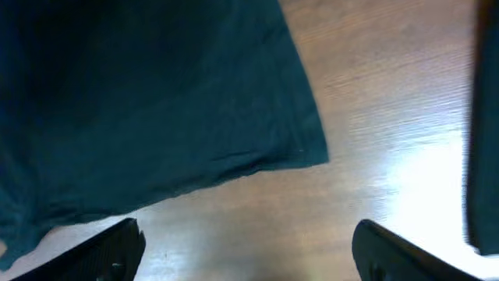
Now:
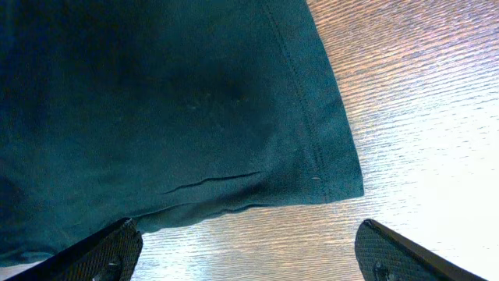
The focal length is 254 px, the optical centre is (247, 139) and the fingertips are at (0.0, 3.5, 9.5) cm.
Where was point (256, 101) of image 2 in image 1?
[264, 104]
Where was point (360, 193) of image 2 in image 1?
[328, 160]
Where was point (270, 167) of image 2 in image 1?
[272, 145]
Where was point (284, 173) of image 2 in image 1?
[281, 149]
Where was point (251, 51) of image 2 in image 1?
[262, 74]
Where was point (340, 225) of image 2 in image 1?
[316, 182]
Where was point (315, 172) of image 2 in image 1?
[301, 147]
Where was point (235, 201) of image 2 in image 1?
[248, 168]
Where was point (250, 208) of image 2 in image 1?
[258, 172]
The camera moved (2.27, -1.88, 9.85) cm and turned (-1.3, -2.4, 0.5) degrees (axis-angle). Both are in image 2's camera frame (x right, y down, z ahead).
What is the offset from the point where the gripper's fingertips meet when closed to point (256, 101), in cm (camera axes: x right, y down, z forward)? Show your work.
Same point in image 1: (264, 104)
Lens distortion: small
Corrected for the turn = (264, 104) rotated by (1.3, 2.4, -0.5) degrees = (274, 98)
Parallax in x = 274 − 256 = 18 px
Pixels from centre = 274 − 247 = 27 px
Depth = (focal length × move right − pixels from centre × move ahead) ÷ parallax = (254 × 2.27 − 27 × 9.85) ÷ 18 = (576.58 − 265.95) ÷ 18 = 310.63 ÷ 18 = 17.3 cm
Right of the camera = (x − centre x) × depth ÷ focal length = (256 − 247) × 17.3 ÷ 254 = 0.6 cm
Down from the camera = (y − centre y) × depth ÷ focal length = (101 − 139) × 17.3 ÷ 254 = -2.6 cm
Offset = (right, down, depth) − fingertips = (0.6, -2.6, 17.3) − (0.0, 3.5, 9.5) = (0.6, -6.1, 7.8) cm
Between the fingers? no
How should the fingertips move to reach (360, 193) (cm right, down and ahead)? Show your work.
Same point in image 1: (328, 160)
Lens distortion: small
Corrected for the turn = (328, 160) rotated by (1.3, 2.4, -0.5) degrees = (340, 154)
Parallax in y = 154 − 193 = -39 px
Pixels from centre = 154 − 139 = 15 px
Depth = (focal length × move down − pixels from centre × move ahead) ÷ parallax = (254 × (-1.88) − 15 × 9.85) ÷ (-39) = (-477.52 − 147.75) ÷ (-39) = -625.27 ÷ (-39) = 16.0 cm
Right of the camera = (x − centre x) × depth ÷ focal length = (360 − 247) × 16.0 ÷ 254 = 7.1 cm
Down from the camera = (y − centre y) × depth ÷ focal length = (193 − 139) × 16.0 ÷ 254 = 3.4 cm
Offset = (right, down, depth) − fingertips = (7.1, 3.4, 16.0) − (0.0, 3.5, 9.5) = (7.1, -0.1, 6.5) cm
Between the fingers? no
